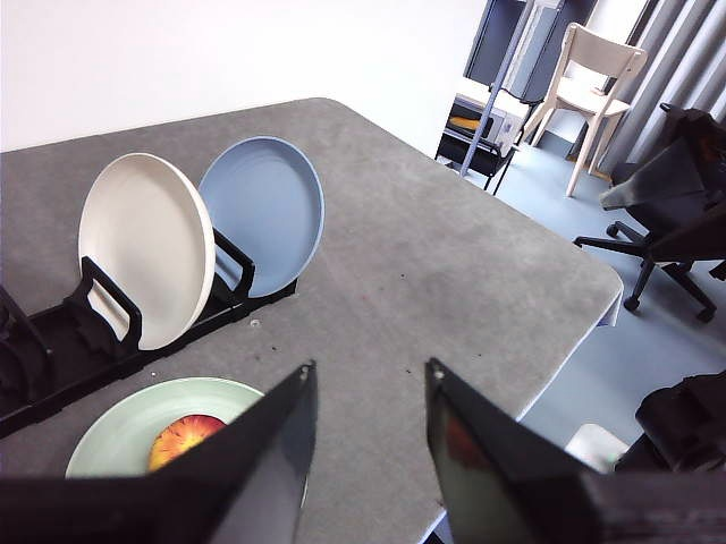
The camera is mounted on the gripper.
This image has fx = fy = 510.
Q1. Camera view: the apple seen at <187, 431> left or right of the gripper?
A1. left

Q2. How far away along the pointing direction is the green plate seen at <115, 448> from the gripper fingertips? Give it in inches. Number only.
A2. 10.4

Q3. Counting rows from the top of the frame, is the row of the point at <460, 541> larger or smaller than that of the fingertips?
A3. larger

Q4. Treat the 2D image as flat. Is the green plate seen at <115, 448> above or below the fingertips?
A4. below

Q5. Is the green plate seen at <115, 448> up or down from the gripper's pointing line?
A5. down

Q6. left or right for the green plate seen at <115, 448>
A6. left

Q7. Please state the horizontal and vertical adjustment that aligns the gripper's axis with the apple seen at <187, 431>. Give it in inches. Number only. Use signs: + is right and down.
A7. [-6.0, 7.9]

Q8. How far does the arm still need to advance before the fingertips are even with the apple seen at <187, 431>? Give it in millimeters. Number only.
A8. 240

